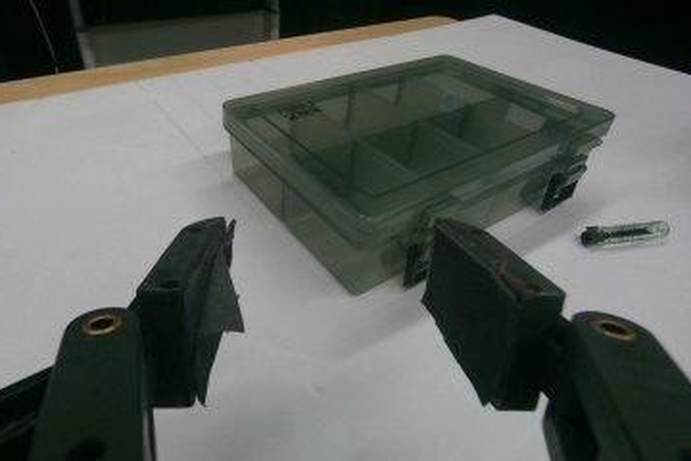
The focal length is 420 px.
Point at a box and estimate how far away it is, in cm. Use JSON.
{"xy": [377, 150], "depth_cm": 21.7}
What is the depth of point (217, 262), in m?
0.09
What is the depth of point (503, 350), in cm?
7.2
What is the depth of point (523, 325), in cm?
6.9
